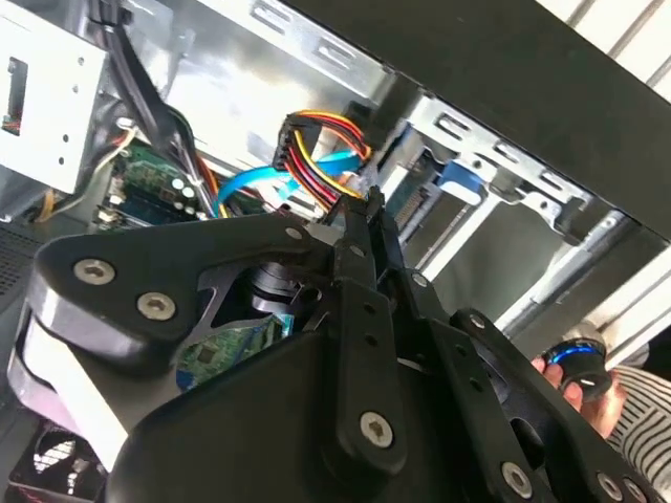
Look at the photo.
Checking the spot at (536, 132) against the spot at (204, 91), the farther from the camera turns out to be the spot at (204, 91).
The spot at (447, 211) appears at a camera distance of 18.0 centimetres.
The spot at (436, 259) has a depth from the camera of 19.3 centimetres.
From the look of it, the spot at (601, 416) is 43.1 centimetres from the camera.
The camera is separated from the spot at (209, 46) by 28.4 centimetres.
The distance between the lens and the spot at (338, 156) is 22.7 centimetres.
Taking depth into account, the spot at (338, 156) and the spot at (447, 211) are 7.4 centimetres apart.
